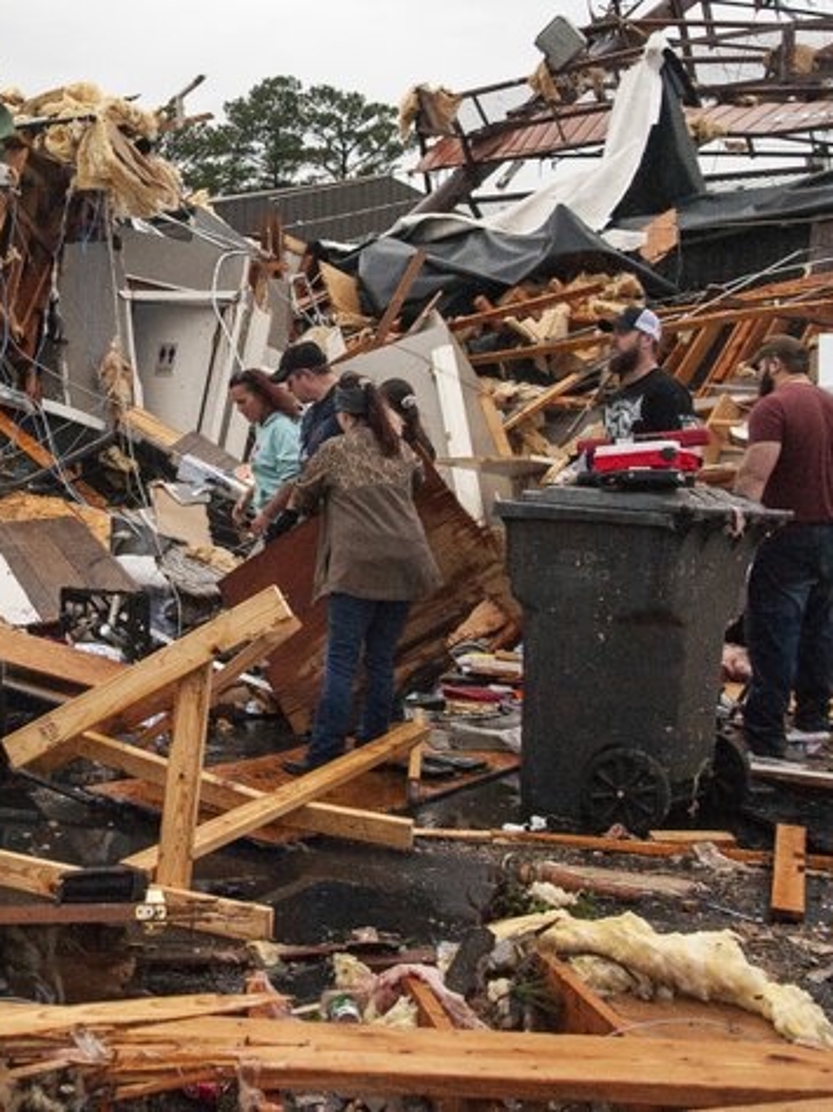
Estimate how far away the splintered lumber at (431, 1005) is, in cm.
374.2
